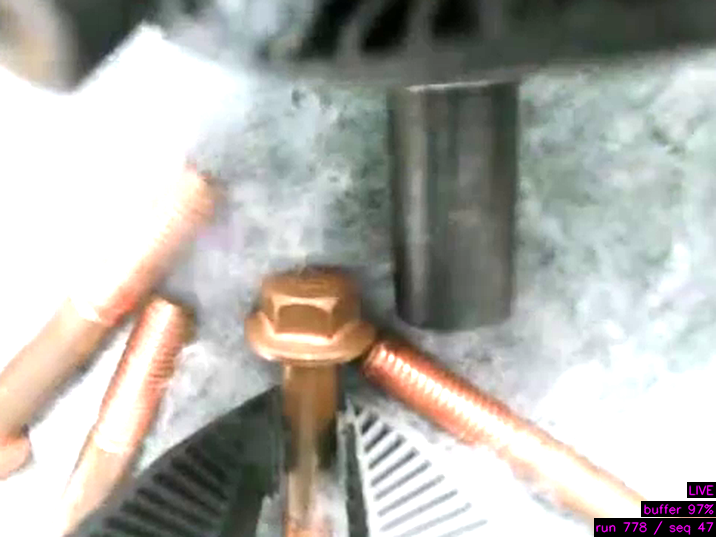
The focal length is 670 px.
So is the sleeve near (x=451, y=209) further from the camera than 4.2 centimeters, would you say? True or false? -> true
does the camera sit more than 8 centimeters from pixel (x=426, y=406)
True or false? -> true
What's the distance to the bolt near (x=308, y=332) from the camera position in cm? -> 9.7 centimeters
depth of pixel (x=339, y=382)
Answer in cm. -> 10.8 centimeters
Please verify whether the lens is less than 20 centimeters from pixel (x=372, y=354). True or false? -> true
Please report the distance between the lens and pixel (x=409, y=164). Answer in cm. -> 9.1 centimeters
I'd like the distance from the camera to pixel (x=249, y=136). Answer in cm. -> 10.1 centimeters
